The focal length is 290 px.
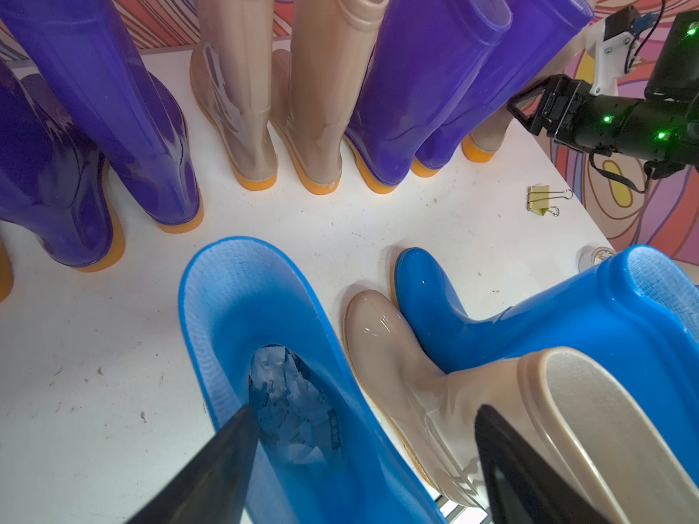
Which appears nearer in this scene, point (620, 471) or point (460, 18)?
point (620, 471)

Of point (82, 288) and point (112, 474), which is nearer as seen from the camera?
point (112, 474)

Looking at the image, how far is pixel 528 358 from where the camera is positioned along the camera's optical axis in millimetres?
141

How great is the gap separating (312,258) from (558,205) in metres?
0.495

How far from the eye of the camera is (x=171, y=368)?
1.097ft

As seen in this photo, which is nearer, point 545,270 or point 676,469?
point 676,469

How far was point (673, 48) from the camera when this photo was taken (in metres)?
0.267

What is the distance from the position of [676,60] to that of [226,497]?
0.468 m

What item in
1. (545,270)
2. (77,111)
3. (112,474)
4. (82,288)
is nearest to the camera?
(77,111)

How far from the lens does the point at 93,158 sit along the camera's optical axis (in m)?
0.354

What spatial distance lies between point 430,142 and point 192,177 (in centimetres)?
33.6

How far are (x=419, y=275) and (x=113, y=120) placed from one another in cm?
32.9

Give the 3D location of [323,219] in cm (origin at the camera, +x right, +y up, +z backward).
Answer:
(-3.6, 5.9, -43.7)

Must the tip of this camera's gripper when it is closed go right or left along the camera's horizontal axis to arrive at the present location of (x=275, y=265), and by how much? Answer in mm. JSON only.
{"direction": "left", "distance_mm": 36}

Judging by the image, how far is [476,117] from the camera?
389 millimetres

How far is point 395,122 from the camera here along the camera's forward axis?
14.30 inches

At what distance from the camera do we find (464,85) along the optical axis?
10.81 inches

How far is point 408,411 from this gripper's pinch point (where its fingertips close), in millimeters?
244

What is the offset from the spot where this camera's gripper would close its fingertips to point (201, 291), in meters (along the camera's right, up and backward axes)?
(-0.061, 0.039, -0.019)

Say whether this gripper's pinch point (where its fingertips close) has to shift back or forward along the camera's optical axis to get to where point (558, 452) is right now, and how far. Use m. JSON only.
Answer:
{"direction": "forward", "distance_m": 0.032}

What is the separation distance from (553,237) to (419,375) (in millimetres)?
406

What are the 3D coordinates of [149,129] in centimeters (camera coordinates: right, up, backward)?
(-15.1, 9.5, -23.0)

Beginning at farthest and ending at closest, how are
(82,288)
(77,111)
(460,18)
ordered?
(82,288) → (460,18) → (77,111)

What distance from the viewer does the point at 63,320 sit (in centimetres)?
33.0

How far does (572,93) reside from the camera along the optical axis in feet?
1.130

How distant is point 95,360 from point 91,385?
0.88 inches

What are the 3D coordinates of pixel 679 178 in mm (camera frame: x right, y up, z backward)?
(565, 133, -466)
